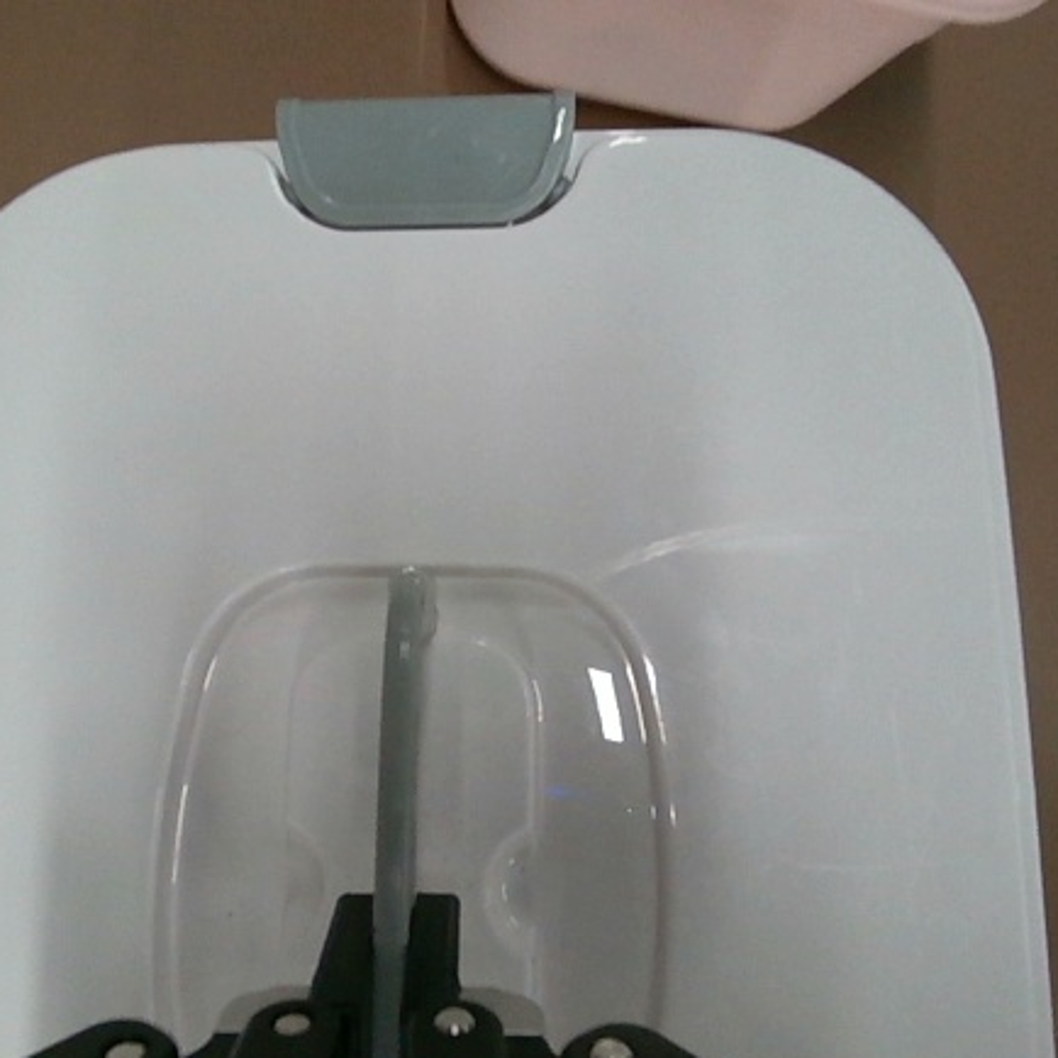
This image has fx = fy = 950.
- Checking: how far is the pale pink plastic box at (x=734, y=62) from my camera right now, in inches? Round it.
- Roughly 15 in.
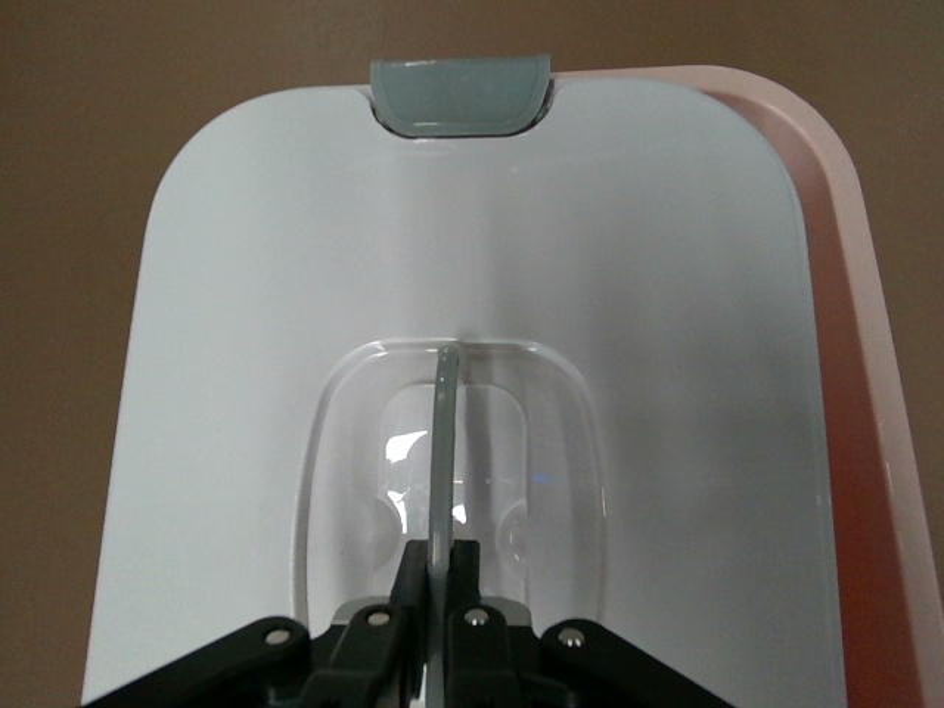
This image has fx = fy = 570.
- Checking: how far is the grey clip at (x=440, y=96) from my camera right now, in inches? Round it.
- Roughly 8 in.
